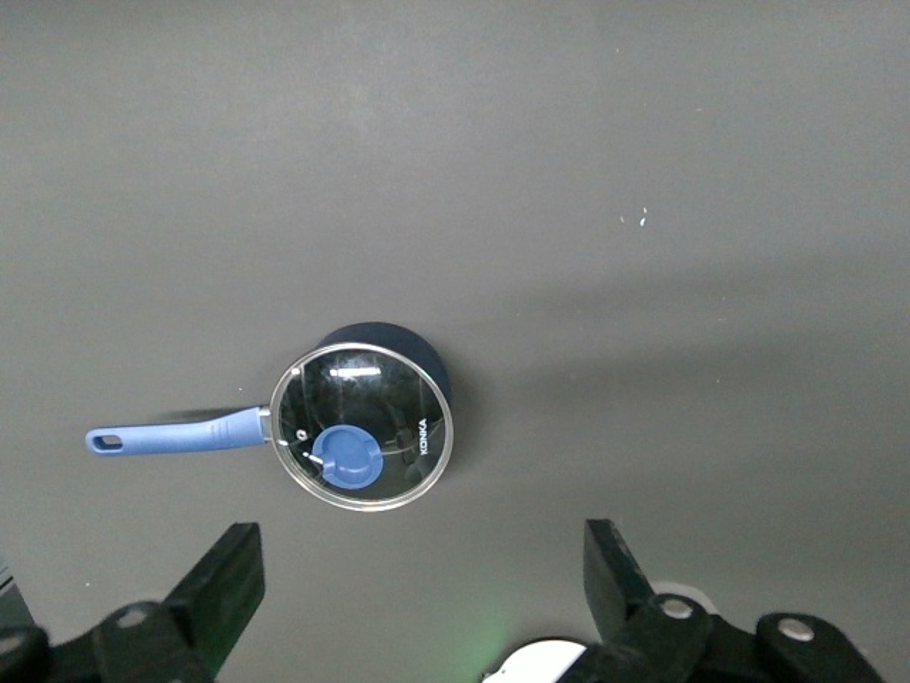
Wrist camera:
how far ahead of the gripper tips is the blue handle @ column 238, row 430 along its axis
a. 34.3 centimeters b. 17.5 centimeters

a

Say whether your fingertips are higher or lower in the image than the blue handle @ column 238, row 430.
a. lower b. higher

a

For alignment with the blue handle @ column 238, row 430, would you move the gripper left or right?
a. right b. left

b

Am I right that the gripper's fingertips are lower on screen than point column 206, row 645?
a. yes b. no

b

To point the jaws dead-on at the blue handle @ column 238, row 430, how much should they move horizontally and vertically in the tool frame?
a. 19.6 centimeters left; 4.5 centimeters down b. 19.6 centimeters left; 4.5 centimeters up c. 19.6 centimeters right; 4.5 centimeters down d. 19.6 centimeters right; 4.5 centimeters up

a

